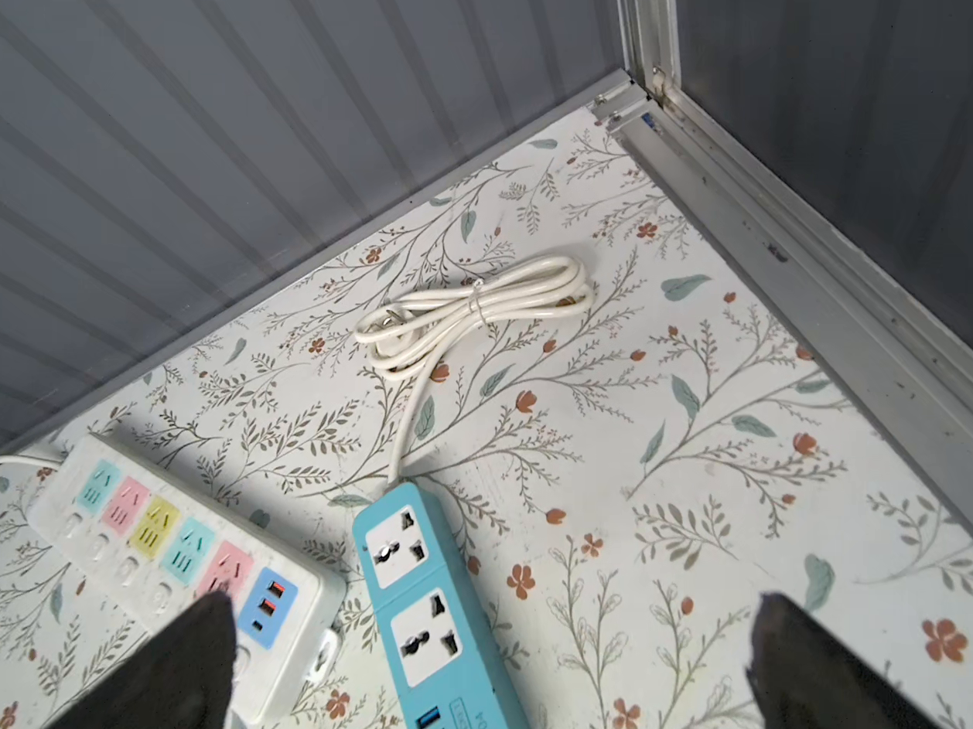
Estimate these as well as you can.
Operator: Am I, at my fingertips, closer than 500 mm to the teal power strip at x=434, y=627? Yes or no?
Robot: Yes
Operator: Quick sanity check: is the long white power strip at x=182, y=555 closer than 180 mm to the end effector tips? Yes or no?
Robot: No
